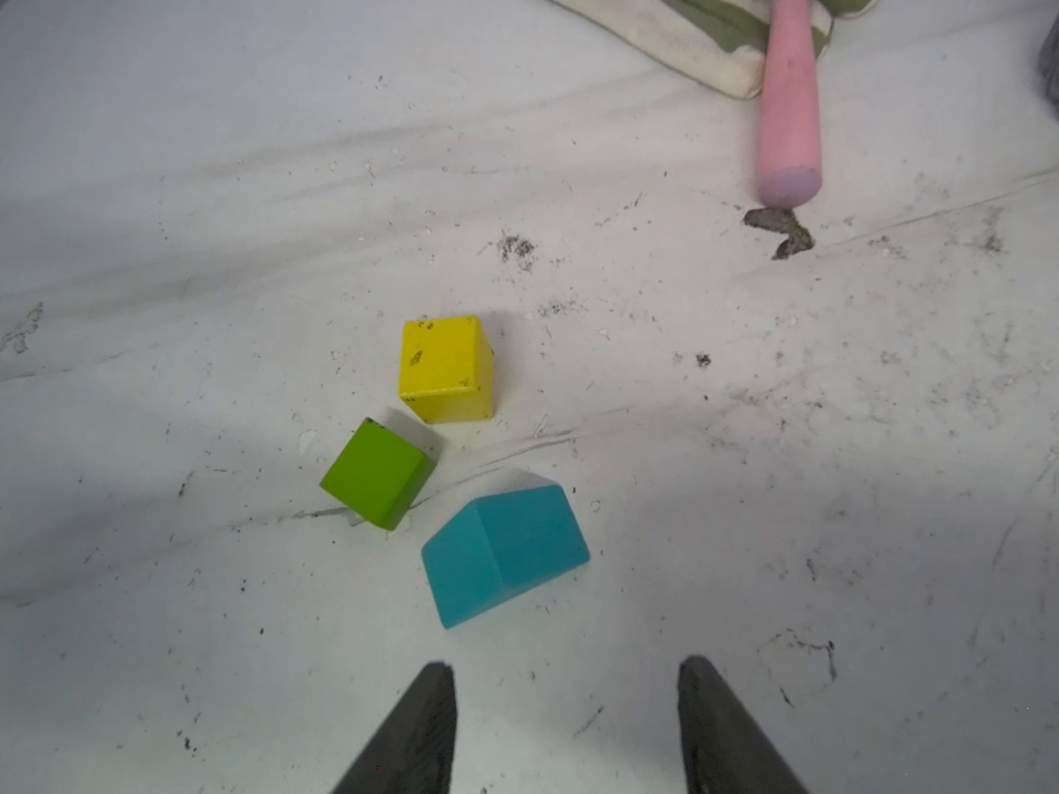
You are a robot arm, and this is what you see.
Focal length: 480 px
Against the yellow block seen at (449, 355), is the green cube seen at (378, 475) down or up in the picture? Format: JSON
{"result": "down"}
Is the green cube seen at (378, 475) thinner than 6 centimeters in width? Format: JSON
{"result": true}
